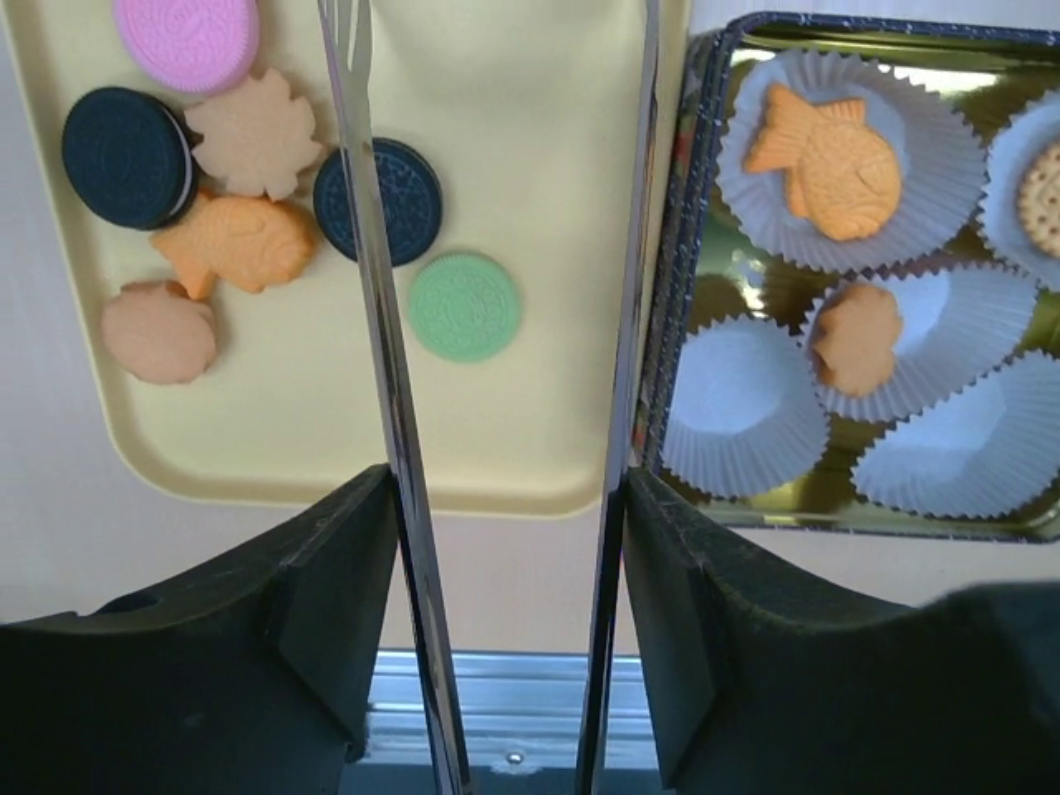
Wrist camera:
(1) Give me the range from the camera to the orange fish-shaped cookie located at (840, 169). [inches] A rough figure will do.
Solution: 9
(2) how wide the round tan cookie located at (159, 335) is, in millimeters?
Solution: 42
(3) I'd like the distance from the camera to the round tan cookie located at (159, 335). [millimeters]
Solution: 250
